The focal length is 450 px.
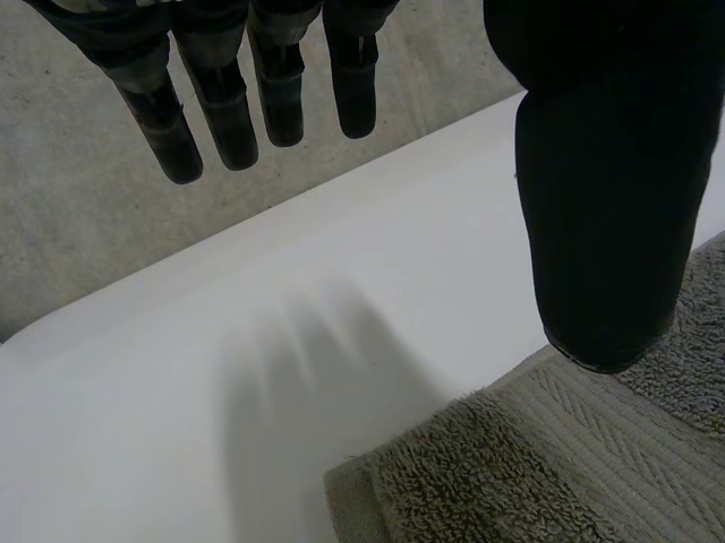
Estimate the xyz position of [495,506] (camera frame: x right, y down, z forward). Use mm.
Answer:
(36, 63, 121)

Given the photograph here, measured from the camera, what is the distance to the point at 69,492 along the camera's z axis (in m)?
0.202

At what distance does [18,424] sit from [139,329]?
9.6cm

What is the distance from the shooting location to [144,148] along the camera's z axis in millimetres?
492

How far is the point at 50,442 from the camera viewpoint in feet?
0.808

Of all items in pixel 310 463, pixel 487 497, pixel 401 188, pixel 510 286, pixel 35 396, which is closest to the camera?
pixel 487 497

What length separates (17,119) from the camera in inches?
17.53

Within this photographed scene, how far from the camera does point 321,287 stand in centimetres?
29.0

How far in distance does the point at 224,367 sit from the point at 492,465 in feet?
0.538

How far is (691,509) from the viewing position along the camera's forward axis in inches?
4.30

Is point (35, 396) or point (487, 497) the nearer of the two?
point (487, 497)

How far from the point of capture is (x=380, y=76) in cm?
55.4

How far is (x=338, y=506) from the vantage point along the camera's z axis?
0.140 meters

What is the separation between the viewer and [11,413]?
300 mm

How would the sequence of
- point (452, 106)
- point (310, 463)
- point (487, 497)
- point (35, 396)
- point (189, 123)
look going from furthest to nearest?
point (452, 106) → point (189, 123) → point (35, 396) → point (310, 463) → point (487, 497)

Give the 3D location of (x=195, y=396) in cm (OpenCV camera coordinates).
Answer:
(-8.8, 6.4, 23.2)

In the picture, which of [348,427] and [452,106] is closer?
[348,427]

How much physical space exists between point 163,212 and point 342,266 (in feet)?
1.038

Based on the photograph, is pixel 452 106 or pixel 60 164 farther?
pixel 452 106

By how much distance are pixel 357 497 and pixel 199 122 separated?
1.552ft

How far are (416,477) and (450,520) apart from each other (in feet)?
0.052

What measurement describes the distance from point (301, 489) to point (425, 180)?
0.304m

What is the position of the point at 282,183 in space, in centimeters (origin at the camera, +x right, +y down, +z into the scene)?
(-10.1, -11.5, 55.7)
